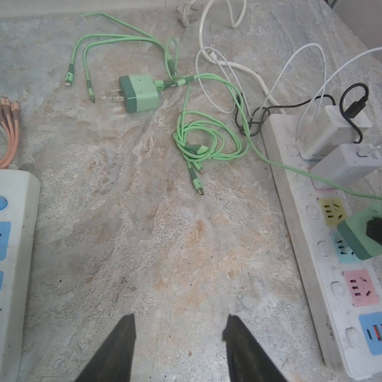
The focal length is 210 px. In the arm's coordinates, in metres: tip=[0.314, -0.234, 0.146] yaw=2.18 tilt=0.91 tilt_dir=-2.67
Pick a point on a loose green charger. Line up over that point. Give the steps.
Loose green charger: pixel (140, 92)
Going straight down, the gripper lands at: (155, 317)
Gap right in the picture ≈ -0.033 m
Gap up in the picture ≈ 0.253 m
Picture right, in the arm's axes = (cos(yaw), sin(yaw)) = (cos(2.18), sin(2.18)) = (-0.572, 0.820)
Picture up, in the arm's axes = (-sin(yaw), cos(yaw)) = (-0.820, -0.572)
Move = gap right * picture right + gap up * picture up = -0.033 * (-0.572, 0.820) + 0.253 * (-0.820, -0.572) = (-0.189, -0.172) m
Target = tip + move = (0.314, -0.234) + (-0.189, -0.172) = (0.125, -0.406) m
Distance to move = sqrt((-0.189)^2 + (-0.172)^2) = 0.256 m
Lined up already (within 0.02 m)? 0.256 >= 0.02, so no
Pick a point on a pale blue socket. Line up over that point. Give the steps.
Pale blue socket: pixel (338, 247)
Going straight down, the gripper lands at: (155, 317)
Gap right in the picture ≈ 0.211 m
Gap up in the picture ≈ 0.066 m
Picture right, in the arm's axes = (cos(yaw), sin(yaw)) = (cos(2.18), sin(2.18)) = (-0.572, 0.820)
Picture up, in the arm's axes = (-sin(yaw), cos(yaw)) = (-0.820, -0.572)
Move = gap right * picture right + gap up * picture up = 0.211 * (-0.572, 0.820) + 0.066 * (-0.820, -0.572) = (-0.175, 0.135) m
Target = tip + move = (0.314, -0.234) + (-0.175, 0.135) = (0.139, -0.099) m
Distance to move = sqrt((-0.175)^2 + 0.135^2) = 0.221 m
Lined up already (within 0.02 m)? 0.221 >= 0.02, so no
